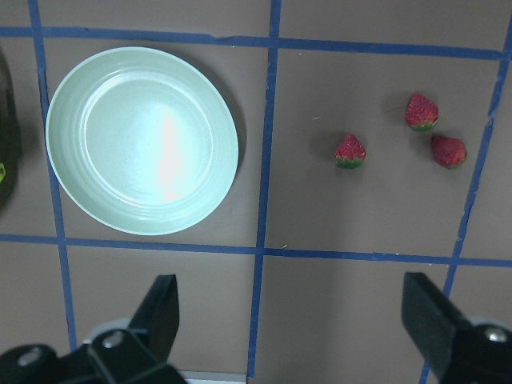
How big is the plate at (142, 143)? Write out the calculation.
Actual span ≈ 19.7 cm
Edges: (78, 65), (205, 217)
Span in pixels = √((205 − 78)² + (217 − 65)²) = 198 px
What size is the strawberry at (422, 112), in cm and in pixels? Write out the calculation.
Actual span ≈ 3.2 cm
Edges: (414, 130), (428, 100)
Span in pixels = √((428 − 414)² + (130 − 100)²) = 33 px
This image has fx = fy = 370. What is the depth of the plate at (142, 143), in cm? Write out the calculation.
Distance = focal length × actual span / span in pixels = 370 × 19.7 / 198 = 36.8 cm
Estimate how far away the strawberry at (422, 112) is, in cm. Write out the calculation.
Distance = focal length × actual span / span in pixels = 370 × 3.2 / 33 = 35.9 cm
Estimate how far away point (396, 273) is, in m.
0.46
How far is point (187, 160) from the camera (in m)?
0.41
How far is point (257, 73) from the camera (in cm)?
38.7
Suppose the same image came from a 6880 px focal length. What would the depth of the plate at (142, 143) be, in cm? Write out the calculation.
Distance = focal length × actual span / span in pixels = 6880 × 19.7 / 198 = 684.5 cm
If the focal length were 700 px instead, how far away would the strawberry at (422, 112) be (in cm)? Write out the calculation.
Distance = focal length × actual span / span in pixels = 700 × 3.2 / 33 = 67.9 cm
